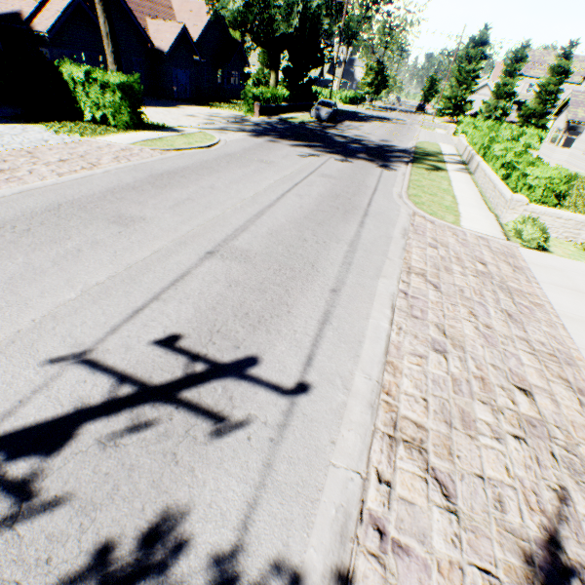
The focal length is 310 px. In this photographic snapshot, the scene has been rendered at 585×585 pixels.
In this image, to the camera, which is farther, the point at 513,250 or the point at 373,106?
the point at 373,106

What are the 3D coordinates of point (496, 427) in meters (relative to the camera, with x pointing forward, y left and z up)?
(3.84, -2.52, -1.66)

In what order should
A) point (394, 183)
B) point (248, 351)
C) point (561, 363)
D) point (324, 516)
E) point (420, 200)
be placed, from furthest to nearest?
point (394, 183), point (420, 200), point (561, 363), point (248, 351), point (324, 516)

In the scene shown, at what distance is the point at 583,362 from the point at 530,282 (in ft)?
8.98

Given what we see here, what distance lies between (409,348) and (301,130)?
2188 centimetres

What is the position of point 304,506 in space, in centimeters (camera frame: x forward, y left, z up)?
(287, -11, -198)

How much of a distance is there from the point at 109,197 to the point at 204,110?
20107 millimetres

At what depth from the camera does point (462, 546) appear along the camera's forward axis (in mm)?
2774

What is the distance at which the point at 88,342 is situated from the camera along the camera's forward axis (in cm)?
412

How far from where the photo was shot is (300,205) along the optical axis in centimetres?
962

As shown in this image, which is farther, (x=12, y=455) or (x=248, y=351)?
(x=248, y=351)

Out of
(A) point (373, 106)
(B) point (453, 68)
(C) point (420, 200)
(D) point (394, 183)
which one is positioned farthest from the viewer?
(B) point (453, 68)

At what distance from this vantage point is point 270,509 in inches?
111

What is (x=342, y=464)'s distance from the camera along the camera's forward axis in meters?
3.24

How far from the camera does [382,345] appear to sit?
15.9ft

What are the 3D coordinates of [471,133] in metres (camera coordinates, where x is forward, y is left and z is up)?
(23.20, -13.21, 11.77)

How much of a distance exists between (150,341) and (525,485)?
15.5 ft

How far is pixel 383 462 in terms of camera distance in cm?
331

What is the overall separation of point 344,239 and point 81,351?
605 cm

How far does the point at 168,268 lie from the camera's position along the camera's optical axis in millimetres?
5814

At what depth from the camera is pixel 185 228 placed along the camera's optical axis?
7.28 m

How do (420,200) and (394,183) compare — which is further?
(394,183)

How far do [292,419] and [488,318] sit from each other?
4412mm
